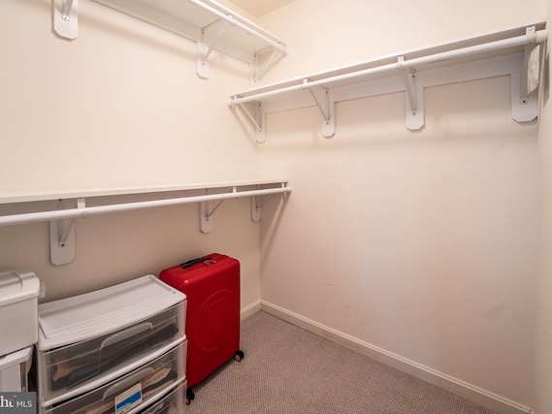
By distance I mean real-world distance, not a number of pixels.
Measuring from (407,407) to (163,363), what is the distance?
3.99ft

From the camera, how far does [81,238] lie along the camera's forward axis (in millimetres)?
1271

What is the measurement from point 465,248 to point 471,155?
47 cm

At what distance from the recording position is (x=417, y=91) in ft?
4.71

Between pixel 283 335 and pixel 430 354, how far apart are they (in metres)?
0.93

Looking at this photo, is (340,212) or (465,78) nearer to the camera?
(465,78)

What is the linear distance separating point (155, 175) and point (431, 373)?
190 centimetres

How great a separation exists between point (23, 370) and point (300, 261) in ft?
4.98

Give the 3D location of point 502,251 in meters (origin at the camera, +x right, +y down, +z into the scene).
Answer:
(1.08, 0.21, 1.27)

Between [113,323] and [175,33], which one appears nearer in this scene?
[113,323]

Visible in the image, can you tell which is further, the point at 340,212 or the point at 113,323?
the point at 340,212

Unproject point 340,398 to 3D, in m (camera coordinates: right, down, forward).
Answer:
(0.34, 1.01, 1.41)

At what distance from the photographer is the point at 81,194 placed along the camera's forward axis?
963mm

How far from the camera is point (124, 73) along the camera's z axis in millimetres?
1389

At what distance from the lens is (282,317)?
215 centimetres

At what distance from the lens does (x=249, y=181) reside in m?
1.66

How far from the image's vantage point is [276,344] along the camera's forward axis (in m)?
1.85

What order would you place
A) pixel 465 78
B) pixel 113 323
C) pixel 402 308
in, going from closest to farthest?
pixel 113 323
pixel 465 78
pixel 402 308

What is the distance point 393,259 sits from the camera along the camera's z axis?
159cm

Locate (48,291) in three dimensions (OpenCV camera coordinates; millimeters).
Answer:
(-994, 369, 1189)

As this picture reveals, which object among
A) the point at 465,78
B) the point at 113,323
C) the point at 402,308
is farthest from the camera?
the point at 402,308

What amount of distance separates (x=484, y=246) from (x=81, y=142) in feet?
6.53

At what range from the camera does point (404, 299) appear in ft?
5.15
